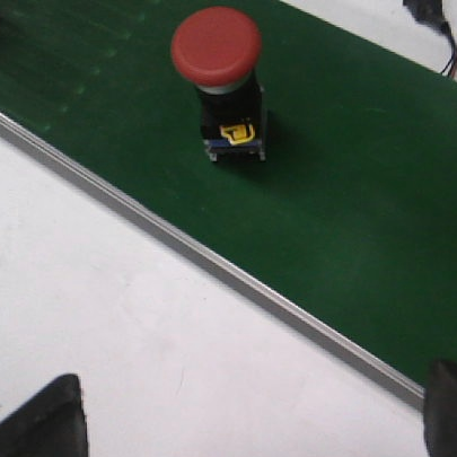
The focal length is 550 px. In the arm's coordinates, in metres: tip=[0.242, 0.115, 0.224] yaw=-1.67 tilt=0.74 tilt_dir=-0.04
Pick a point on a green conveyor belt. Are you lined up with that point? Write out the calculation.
Green conveyor belt: at (437, 222)
Where the gripper would land, going straight down: (284, 453)
Gap right in the image ≈ 0.080 m
Gap up in the image ≈ 0.099 m
Image right, in the arm's axes = (cos(yaw), sin(yaw)) = (cos(-1.67), sin(-1.67)) = (-0.099, -0.995)
Image up, in the arm's axes = (-sin(yaw), cos(yaw)) = (0.995, -0.099)
Move = gap right × image right + gap up × image up = 0.080 × (-0.099, -0.995) + 0.099 × (0.995, -0.099) = (0.091, -0.089) m
Goal = tip + move = (0.242, 0.115) + (0.091, -0.089) = (0.333, 0.026) m
Length of the move = √(0.091² + (-0.089)²) = 0.127 m
Lined up (within 0.02 m)? 0.127 ≥ 0.02, so no
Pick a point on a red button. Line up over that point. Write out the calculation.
Red button: at (216, 42)
Where the gripper would land, going straight down: (284, 453)
Gap right in the image ≈ -0.016 m
Gap up in the image ≈ 0.143 m
Image right, in the arm's axes = (cos(yaw), sin(yaw)) = (cos(-1.67), sin(-1.67)) = (-0.099, -0.995)
Image up, in the arm's axes = (-sin(yaw), cos(yaw)) = (0.995, -0.099)
Move = gap right × image right + gap up × image up = -0.016 × (-0.099, -0.995) + 0.143 × (0.995, -0.099) = (0.144, 0.002) m
Goal = tip + move = (0.242, 0.115) + (0.144, 0.002) = (0.386, 0.117) m
Length of the move = √(0.144² + 0.002²) = 0.144 m
Lined up already (within 0.02 m)? 0.144 ≥ 0.02, so no
